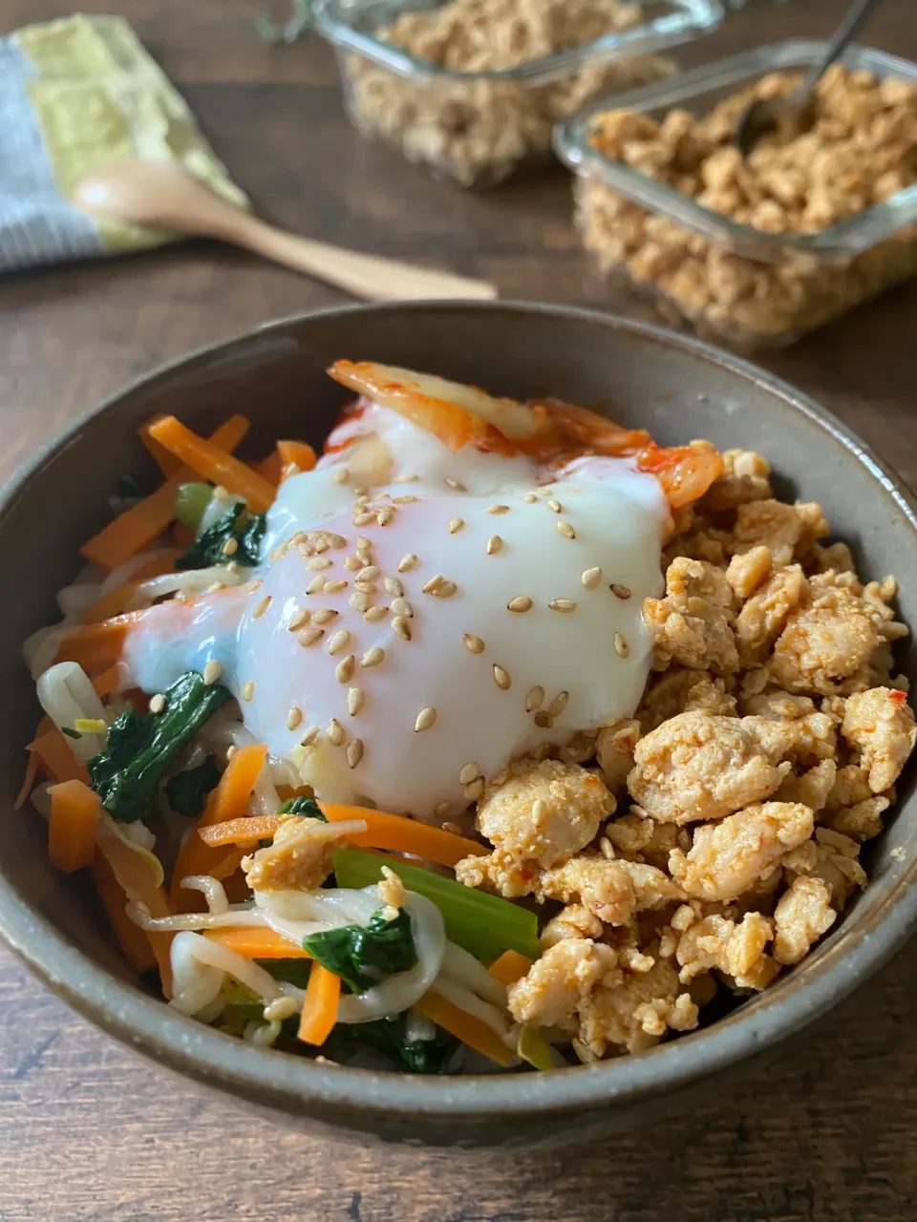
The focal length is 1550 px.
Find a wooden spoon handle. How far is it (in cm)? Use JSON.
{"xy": [357, 269], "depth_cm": 43.0}
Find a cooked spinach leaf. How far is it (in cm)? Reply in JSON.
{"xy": [151, 747], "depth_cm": 27.8}
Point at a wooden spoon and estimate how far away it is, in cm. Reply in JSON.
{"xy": [245, 230], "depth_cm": 44.2}
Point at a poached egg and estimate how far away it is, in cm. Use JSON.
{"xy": [426, 614], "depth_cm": 27.5}
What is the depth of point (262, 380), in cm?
32.7
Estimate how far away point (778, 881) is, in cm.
25.6
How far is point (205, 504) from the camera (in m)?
0.32
